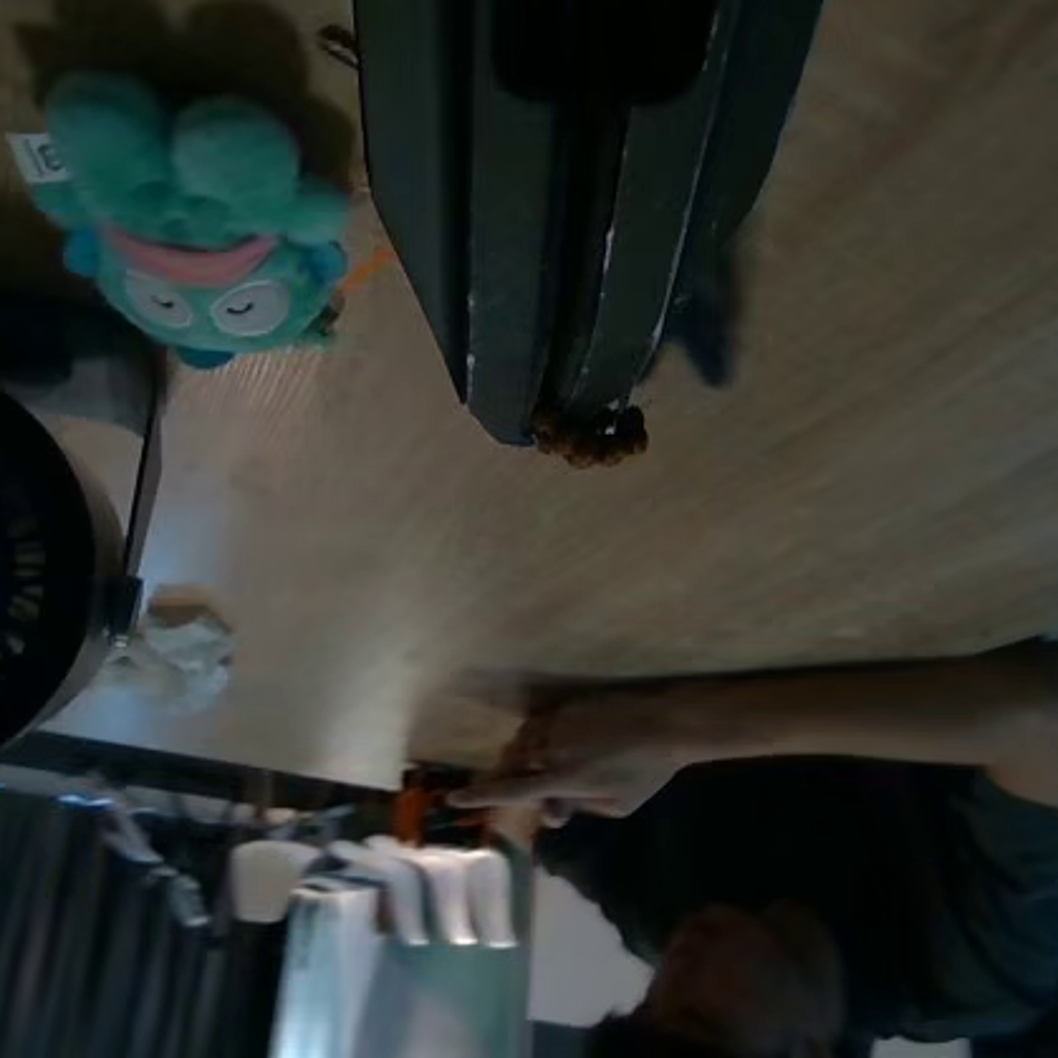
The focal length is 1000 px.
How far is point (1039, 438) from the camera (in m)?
0.371
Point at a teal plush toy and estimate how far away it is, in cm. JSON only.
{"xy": [193, 218], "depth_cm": 24.9}
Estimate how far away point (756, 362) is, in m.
0.344
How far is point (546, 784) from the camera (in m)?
0.726
